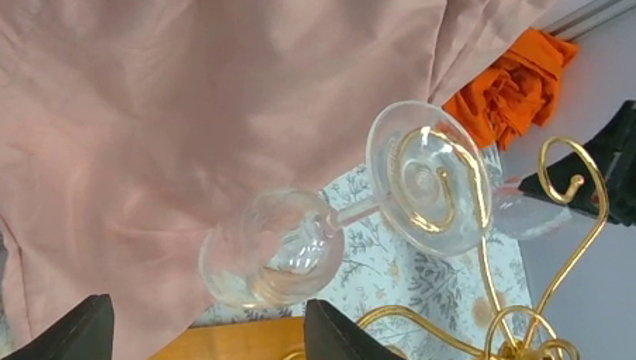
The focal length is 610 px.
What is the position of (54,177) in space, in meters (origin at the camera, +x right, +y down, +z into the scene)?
(-0.194, -0.002, 0.423)

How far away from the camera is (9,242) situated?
1.223 ft

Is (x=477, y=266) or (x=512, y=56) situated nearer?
(x=477, y=266)

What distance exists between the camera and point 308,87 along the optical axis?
0.344 m

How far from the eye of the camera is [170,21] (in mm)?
327

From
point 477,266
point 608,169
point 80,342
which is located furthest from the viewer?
point 477,266

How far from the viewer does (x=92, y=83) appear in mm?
381

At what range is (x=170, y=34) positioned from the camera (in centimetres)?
33.9

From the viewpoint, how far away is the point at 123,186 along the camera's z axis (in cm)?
46.4

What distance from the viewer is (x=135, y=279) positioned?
479 millimetres

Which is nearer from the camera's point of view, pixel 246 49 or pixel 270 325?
pixel 246 49

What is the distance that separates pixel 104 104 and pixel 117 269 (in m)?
0.140

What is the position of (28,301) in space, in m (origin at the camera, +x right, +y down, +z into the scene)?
(-0.199, 0.083, 0.387)

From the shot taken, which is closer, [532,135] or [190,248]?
[190,248]

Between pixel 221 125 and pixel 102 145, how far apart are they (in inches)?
4.36

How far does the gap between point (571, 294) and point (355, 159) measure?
648 mm

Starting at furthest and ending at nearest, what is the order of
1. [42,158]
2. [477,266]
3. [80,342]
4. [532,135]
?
[532,135]
[477,266]
[42,158]
[80,342]

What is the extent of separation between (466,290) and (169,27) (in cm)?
59.0

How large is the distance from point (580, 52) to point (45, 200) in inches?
31.69

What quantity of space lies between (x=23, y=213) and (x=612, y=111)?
80.3cm

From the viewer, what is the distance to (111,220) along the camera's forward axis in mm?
473

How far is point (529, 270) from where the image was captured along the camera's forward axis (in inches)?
35.68

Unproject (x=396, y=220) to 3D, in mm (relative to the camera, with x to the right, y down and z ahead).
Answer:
(31, 17, 260)
